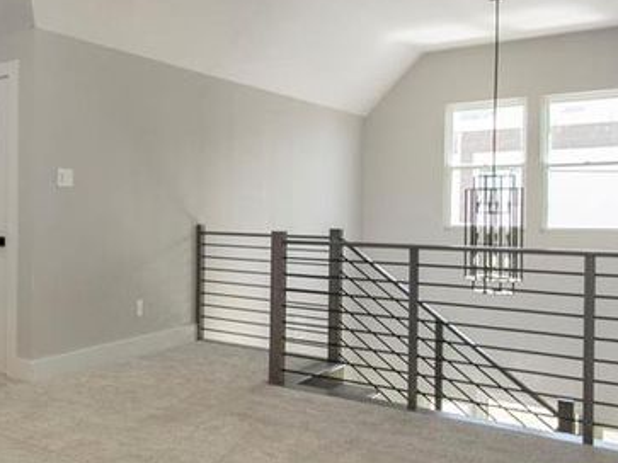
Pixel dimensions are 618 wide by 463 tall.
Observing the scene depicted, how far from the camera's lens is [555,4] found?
274 inches

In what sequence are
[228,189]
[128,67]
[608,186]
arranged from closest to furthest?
[128,67] < [228,189] < [608,186]

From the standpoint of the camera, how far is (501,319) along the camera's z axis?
870cm

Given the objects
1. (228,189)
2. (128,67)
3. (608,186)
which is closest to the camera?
(128,67)

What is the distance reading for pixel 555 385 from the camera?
28.3ft

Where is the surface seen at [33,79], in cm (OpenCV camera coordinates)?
(-180, -101, 442)

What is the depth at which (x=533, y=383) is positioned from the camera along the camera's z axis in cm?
863

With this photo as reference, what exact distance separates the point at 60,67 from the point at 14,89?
0.35 metres

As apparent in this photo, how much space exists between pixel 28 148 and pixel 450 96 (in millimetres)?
5533

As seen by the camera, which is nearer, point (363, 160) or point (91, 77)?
point (91, 77)

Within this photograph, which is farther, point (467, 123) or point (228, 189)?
point (467, 123)

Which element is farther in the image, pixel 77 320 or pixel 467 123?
pixel 467 123

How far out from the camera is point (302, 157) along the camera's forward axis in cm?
776

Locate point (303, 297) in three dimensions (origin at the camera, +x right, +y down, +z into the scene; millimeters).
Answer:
(-105, 705, 7706)

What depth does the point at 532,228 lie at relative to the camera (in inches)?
331

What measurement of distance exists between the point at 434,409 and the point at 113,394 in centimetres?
189

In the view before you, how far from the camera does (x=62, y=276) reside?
462 centimetres

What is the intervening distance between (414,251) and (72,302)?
2.26 m

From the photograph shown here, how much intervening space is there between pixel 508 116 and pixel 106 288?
522 centimetres

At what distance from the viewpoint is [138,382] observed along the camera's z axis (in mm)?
4433

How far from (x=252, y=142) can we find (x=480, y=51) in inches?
122

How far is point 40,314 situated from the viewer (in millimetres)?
4407

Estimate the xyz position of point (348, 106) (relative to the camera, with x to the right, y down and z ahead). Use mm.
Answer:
(365, -1426, 8616)
